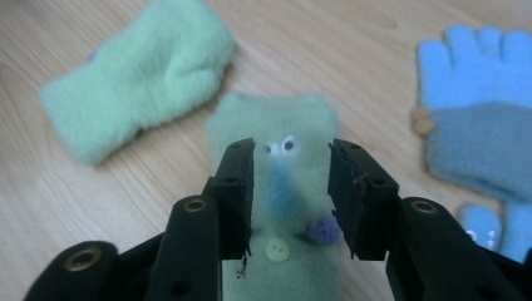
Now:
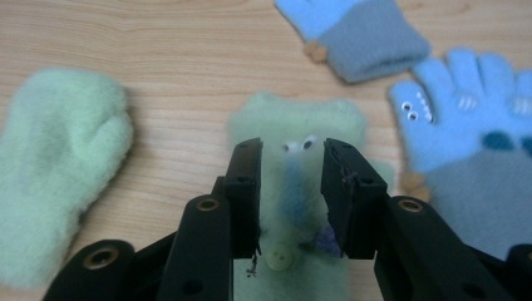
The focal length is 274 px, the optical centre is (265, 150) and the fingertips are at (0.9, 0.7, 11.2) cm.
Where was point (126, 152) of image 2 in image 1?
[201, 103]
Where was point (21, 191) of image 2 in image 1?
[112, 84]
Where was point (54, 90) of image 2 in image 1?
[181, 17]
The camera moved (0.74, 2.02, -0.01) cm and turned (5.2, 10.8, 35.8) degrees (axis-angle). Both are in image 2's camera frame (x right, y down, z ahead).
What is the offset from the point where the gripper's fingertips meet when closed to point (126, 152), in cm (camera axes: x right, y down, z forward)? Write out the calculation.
Same point in image 1: (201, 103)
Lens distortion: small
Without the rotation = (201, 103) rotated by (-5.2, -10.8, -35.8) degrees = (138, 190)
Shift in y = 190 - 152 = 38 px
Pixels from centre = 190 - 150 = 40 px
Depth = (focal length * move down - pixels from centre * move ahead) / shift = (274 * 2.02 - 40 * (-0.01)) / 38 = (553.48 - (-0.4)) / 38 = 553.88 / 38 = 14.6 cm
Right of the camera = (x - centre x) * depth / focal length = (126 - 265) * 14.6 / 274 = -7.4 cm
Down from the camera = (y - centre y) * depth / focal length = (152 - 150) * 14.6 / 274 = 0.1 cm
Offset = (right, down, depth) - fingertips = (-7.4, 0.1, 14.6) - (0.9, 0.7, 11.2) = (-8.3, -0.6, 3.4) cm
Between the fingers? no
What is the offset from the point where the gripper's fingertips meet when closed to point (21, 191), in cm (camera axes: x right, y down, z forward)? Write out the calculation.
Same point in image 1: (112, 84)
Lens distortion: small
Without the rotation = (112, 84) rotated by (-5.2, -10.8, -35.8) degrees = (35, 234)
Shift in y = 234 - 191 = 43 px
Pixels from centre = 234 - 150 = 84 px
Depth = (focal length * move down - pixels from centre * move ahead) / shift = (274 * 2.02 - 84 * (-0.01)) / 43 = (553.48 - (-0.84)) / 43 = 554.32 / 43 = 12.9 cm
Right of the camera = (x - centre x) * depth / focal length = (21 - 265) * 12.9 / 274 = -11.5 cm
Down from the camera = (y - centre y) * depth / focal length = (191 - 150) * 12.9 / 274 = 1.9 cm
Offset = (right, down, depth) - fingertips = (-11.5, 1.9, 12.9) - (0.9, 0.7, 11.2) = (-12.4, 1.2, 1.7) cm
Between the fingers? no
